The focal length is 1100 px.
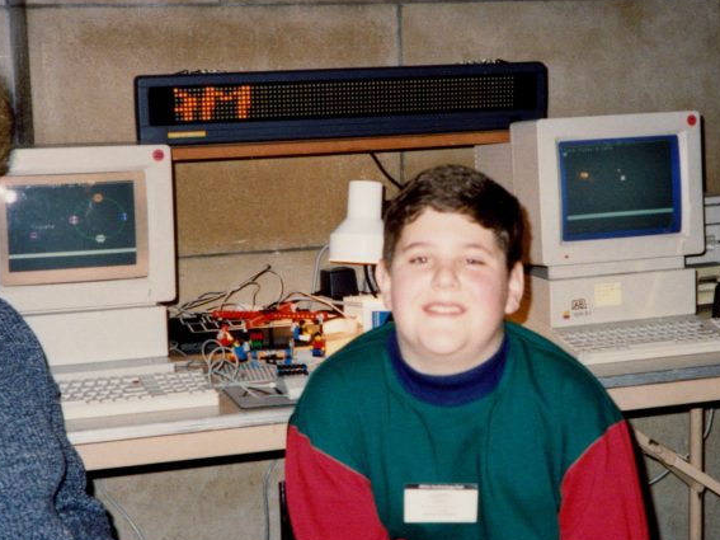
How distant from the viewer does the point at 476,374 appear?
184 cm

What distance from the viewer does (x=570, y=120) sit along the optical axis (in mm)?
2823

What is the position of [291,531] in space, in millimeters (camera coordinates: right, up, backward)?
(-127, -485, -2024)

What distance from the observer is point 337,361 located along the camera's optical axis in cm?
194

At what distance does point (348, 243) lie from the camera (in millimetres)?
2664

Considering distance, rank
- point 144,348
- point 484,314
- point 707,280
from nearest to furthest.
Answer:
point 484,314 → point 144,348 → point 707,280

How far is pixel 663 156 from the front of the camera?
2.93 meters

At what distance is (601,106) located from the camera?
3.37m

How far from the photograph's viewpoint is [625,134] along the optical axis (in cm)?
288

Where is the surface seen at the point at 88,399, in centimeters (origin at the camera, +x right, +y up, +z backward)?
(-57, -27, -231)

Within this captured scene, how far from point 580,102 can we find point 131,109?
1339 millimetres

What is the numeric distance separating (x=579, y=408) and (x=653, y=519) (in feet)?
5.90

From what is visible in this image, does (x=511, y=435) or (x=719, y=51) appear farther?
(x=719, y=51)

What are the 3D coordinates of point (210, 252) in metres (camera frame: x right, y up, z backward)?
(-0.42, 0.05, -3.10)

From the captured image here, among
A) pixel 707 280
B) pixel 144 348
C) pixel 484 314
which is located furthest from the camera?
pixel 707 280

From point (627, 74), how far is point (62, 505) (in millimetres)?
2213

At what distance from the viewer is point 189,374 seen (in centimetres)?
249

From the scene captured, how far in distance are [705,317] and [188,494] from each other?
4.96 ft

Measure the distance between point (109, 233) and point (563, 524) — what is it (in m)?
1.29

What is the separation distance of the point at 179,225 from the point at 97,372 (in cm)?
68

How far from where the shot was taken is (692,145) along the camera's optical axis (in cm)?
294

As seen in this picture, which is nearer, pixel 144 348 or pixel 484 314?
pixel 484 314

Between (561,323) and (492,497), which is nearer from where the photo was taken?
(492,497)
